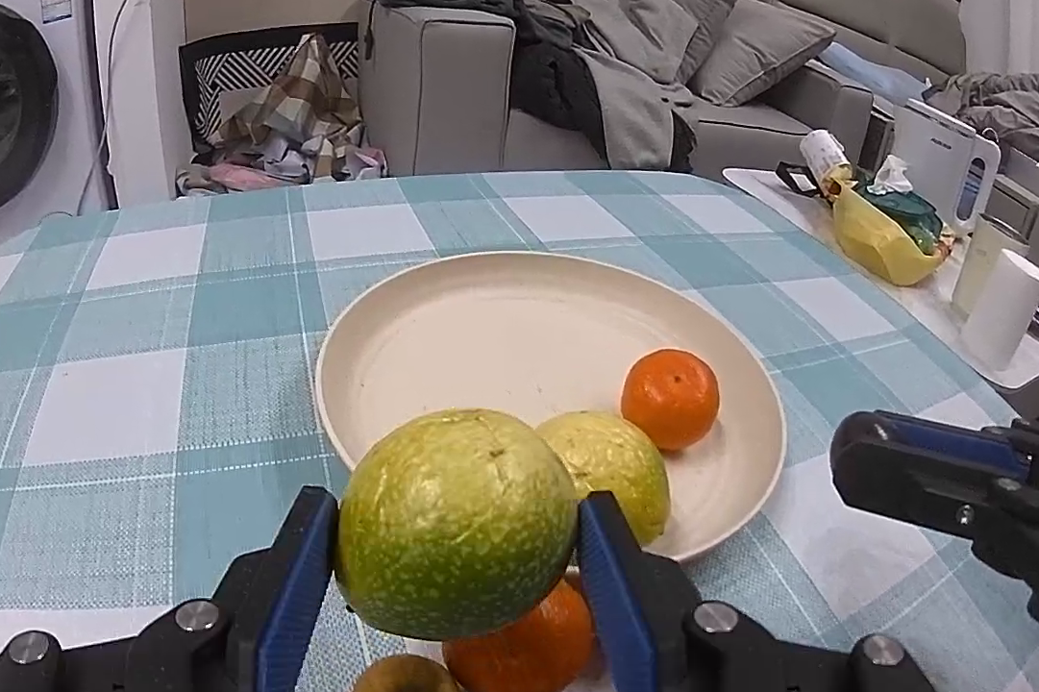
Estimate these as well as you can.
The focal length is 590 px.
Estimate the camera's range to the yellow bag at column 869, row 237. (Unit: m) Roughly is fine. 0.59 m.
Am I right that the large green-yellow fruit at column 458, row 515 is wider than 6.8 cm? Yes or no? No.
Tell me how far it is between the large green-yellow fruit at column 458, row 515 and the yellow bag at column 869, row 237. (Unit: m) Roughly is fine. 0.73 m.
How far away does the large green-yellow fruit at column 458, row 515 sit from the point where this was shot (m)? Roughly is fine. 0.10 m.
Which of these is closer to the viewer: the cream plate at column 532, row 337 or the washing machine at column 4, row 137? The cream plate.
